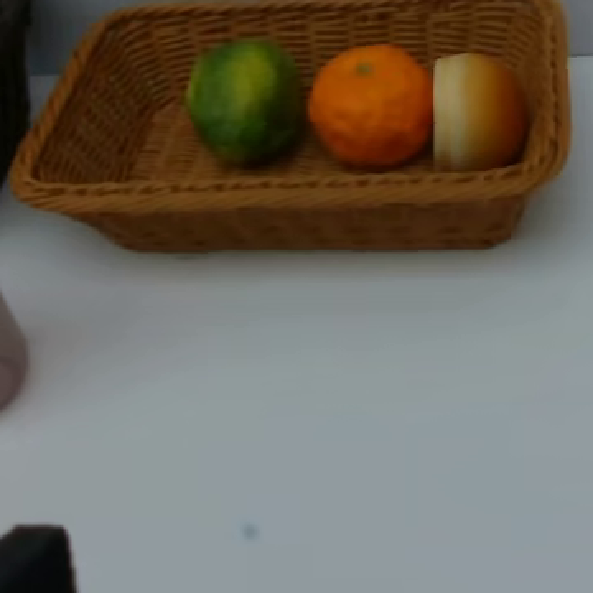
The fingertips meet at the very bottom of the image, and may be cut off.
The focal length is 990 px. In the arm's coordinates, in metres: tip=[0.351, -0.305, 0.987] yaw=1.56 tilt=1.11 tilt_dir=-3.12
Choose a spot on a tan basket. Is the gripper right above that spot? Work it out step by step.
Tan basket: at (305, 214)
Spot straight below the gripper: below the image
Gap right in the image: about -0.068 m
Gap up in the image: about 0.286 m
Image right, in the arm's axes = (cos(yaw), sin(yaw)) = (cos(1.56), sin(1.56)) = (0.011, 1.000)
Image up, in the arm's axes = (-sin(yaw), cos(yaw)) = (-1.000, 0.011)
Move = gap right * image right + gap up * image up = -0.068 * (0.011, 1.000) + 0.286 * (-1.000, 0.011) = (-0.287, -0.065) m
New position = tip + move = (0.351, -0.305) + (-0.287, -0.065) = (0.064, -0.370) m
Distance to move = sqrt((-0.287)^2 + (-0.065)^2) = 0.294 m
Lined up (within 0.02 m)? 0.294 >= 0.02, so no
